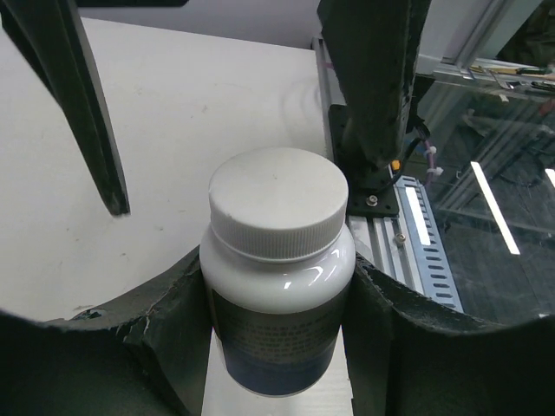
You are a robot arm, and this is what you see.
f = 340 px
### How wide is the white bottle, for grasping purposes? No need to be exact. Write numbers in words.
forty-six millimetres

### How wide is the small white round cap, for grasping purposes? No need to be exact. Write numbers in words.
thirty-six millimetres

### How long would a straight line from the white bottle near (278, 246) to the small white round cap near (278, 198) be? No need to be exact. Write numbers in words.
thirteen millimetres

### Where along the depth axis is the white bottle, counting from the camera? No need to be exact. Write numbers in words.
eighty-five millimetres

